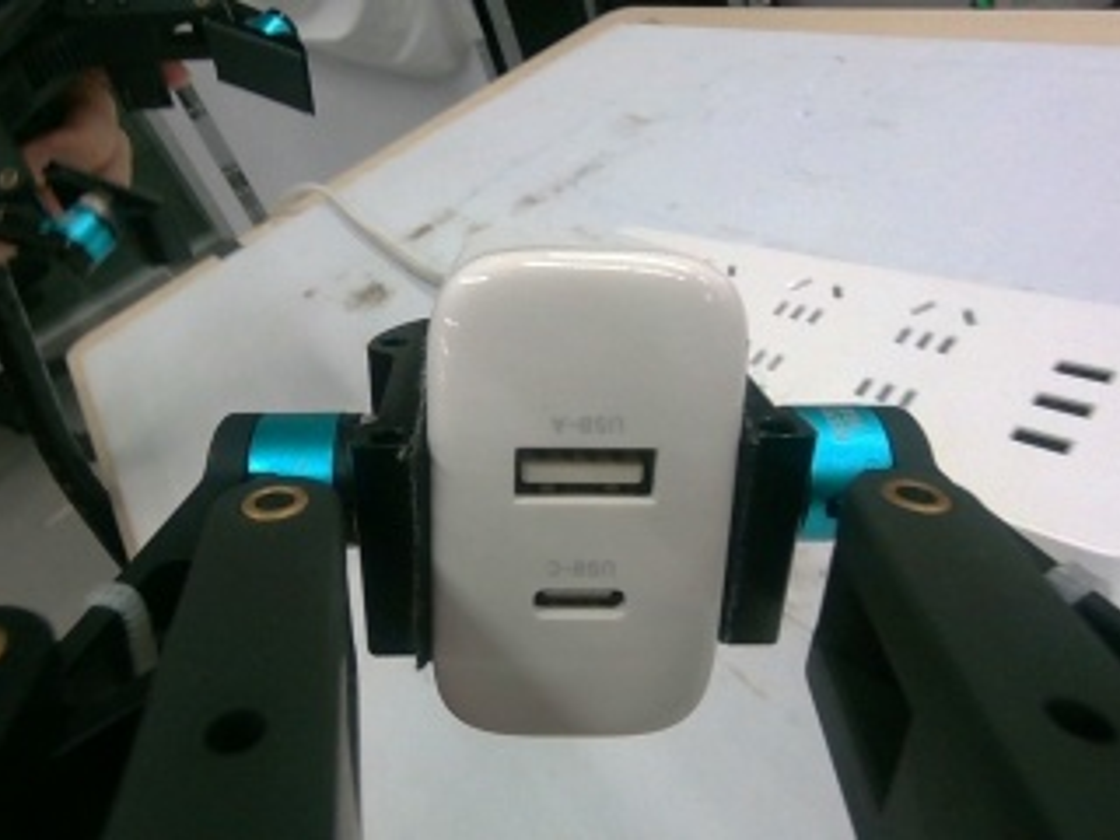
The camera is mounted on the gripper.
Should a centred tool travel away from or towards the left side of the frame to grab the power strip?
away from

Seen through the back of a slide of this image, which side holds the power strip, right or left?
left

